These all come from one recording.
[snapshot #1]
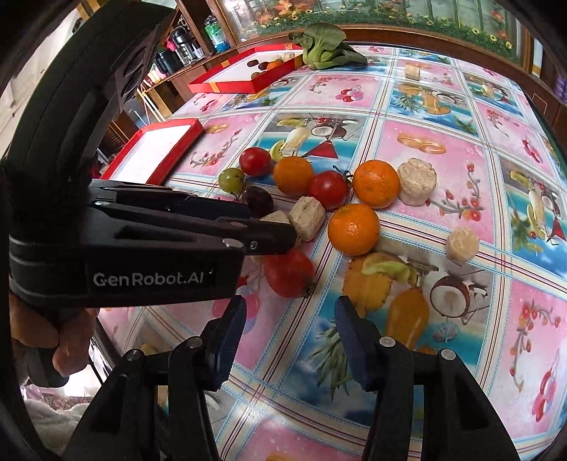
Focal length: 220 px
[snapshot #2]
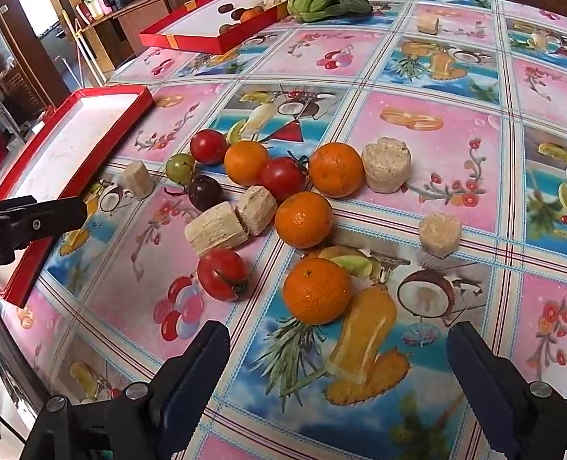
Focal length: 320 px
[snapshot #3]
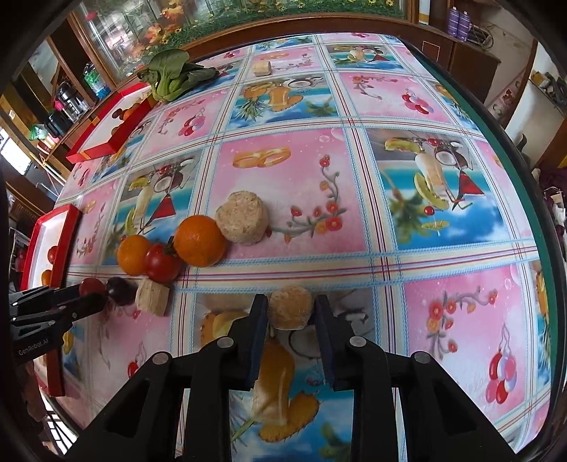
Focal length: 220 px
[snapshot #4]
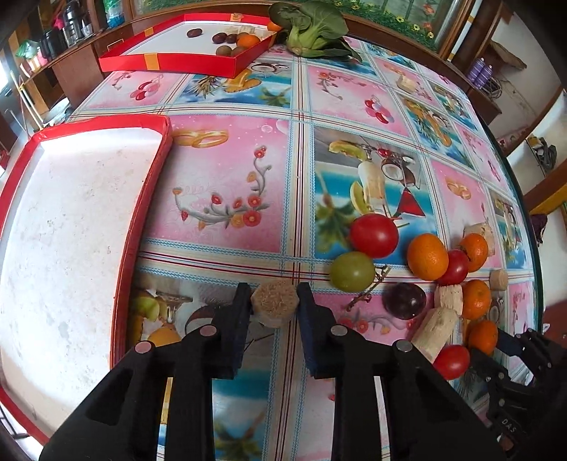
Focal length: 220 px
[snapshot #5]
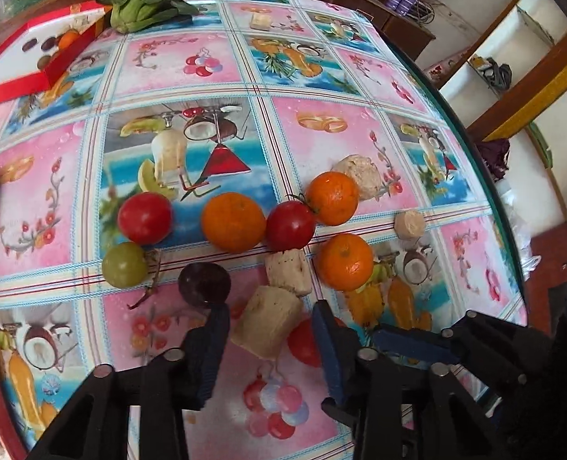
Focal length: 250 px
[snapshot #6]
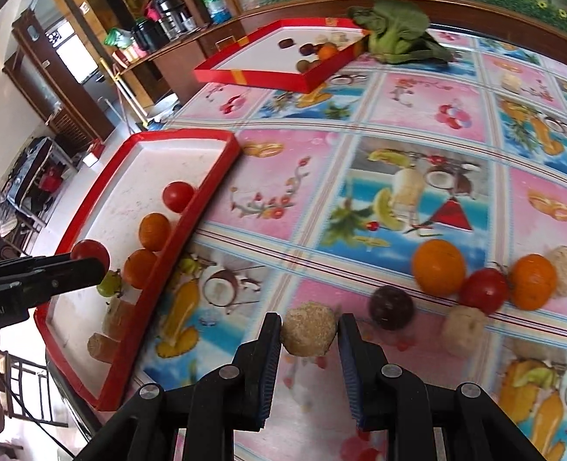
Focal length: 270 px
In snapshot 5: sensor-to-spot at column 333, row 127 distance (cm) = 22
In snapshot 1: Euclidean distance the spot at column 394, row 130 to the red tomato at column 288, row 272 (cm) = 19
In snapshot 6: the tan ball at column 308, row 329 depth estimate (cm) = 11
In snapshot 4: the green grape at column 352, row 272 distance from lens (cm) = 12
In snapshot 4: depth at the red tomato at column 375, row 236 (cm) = 12
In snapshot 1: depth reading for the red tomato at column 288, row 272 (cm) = 13
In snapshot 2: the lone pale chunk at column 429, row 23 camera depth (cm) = 32
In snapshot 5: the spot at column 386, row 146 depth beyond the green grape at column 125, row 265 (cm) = 13
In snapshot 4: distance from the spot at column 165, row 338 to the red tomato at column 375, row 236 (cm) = 14
